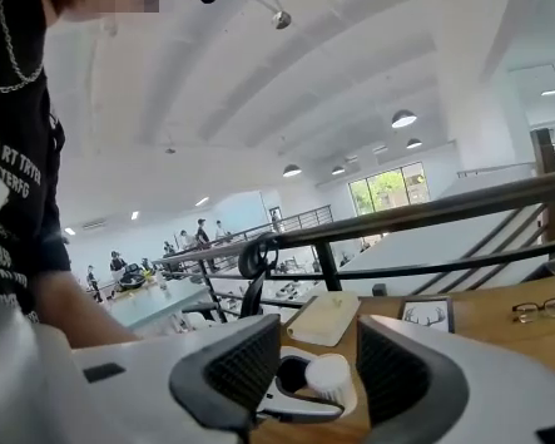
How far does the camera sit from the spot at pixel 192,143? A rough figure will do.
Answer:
5.0 m
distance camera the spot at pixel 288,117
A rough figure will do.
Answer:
4.5 m
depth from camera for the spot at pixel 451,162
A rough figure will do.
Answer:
4.1 m
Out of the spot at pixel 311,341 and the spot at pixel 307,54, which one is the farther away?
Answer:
the spot at pixel 307,54
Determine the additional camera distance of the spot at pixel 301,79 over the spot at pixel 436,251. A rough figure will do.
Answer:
1.8 m
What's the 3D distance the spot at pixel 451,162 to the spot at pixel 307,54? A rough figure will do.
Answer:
5.2 m
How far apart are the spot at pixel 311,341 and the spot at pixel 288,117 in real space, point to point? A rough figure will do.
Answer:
5.1 m
